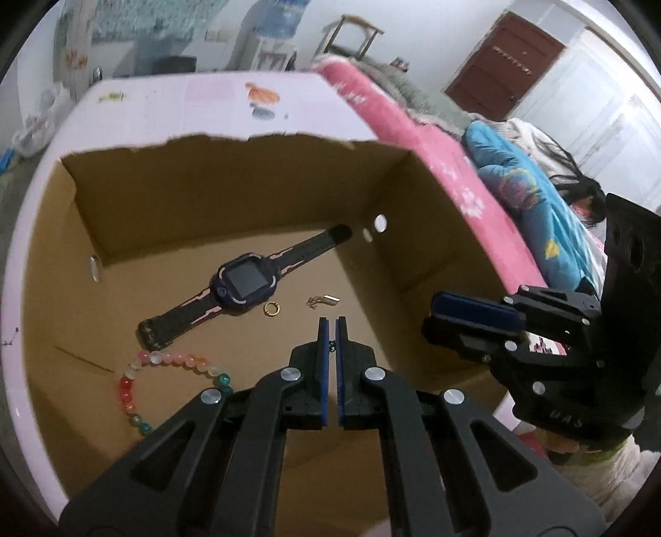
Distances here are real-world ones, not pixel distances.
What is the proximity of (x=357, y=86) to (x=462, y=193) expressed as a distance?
0.354 m

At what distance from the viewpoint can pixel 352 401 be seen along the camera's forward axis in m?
0.070

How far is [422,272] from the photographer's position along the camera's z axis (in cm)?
24.5

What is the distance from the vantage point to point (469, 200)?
416 mm

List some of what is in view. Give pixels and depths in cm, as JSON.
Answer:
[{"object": "cardboard box", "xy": [231, 198], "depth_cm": 18.3}]

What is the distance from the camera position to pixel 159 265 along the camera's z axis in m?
0.179

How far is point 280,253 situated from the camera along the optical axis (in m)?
0.229

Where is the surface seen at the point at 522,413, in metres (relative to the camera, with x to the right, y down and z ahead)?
(0.082, 0.064, 0.072)

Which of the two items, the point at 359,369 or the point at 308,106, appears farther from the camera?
the point at 308,106

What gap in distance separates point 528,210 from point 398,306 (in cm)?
51.7

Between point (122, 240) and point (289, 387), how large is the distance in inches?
7.25

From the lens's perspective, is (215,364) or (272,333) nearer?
(215,364)

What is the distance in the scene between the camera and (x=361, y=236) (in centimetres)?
29.3

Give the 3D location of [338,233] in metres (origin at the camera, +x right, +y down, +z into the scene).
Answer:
(0.007, -0.033, 0.276)

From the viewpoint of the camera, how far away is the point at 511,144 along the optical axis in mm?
701

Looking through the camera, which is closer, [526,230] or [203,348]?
[203,348]

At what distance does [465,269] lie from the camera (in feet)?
0.664

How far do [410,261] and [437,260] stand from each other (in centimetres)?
3.4
